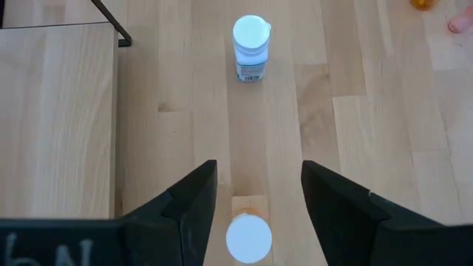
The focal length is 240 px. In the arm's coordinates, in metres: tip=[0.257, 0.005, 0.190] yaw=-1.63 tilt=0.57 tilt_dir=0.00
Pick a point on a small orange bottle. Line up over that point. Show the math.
Small orange bottle: pixel (248, 236)
Where the gripper would land: (250, 180)
Gap right in the image ≈ -0.004 m
Gap up in the image ≈ -0.054 m
Image right, in the arm's axes = (cos(yaw), sin(yaw)) = (cos(-1.63), sin(-1.63)) = (-0.059, -0.998)
Image up, in the arm's axes = (-sin(yaw), cos(yaw)) = (0.998, -0.059)
Move = gap right × image right + gap up × image up = -0.004 × (-0.059, -0.998) + (-0.054) × (0.998, -0.059) = (-0.054, 0.007) m
New position = tip + move = (0.257, 0.005) + (-0.054, 0.007) = (0.203, 0.012) m
Distance to move = √((-0.054)² + 0.007²) = 0.054 m
Lined up already (within 0.02 m)? 0.054 ≥ 0.02, so no
